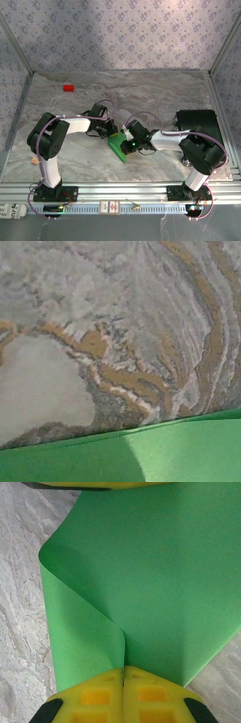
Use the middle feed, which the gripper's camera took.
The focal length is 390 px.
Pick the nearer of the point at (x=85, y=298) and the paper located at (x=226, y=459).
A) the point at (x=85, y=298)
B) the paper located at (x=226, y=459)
A
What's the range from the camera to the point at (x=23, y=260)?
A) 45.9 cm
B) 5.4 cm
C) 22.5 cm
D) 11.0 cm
B
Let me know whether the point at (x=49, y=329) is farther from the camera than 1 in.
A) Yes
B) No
A
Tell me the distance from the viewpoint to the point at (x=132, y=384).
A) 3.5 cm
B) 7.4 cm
B
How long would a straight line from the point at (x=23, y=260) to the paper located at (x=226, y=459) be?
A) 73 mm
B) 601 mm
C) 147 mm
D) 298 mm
A
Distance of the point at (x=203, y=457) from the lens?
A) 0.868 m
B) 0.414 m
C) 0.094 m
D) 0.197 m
C
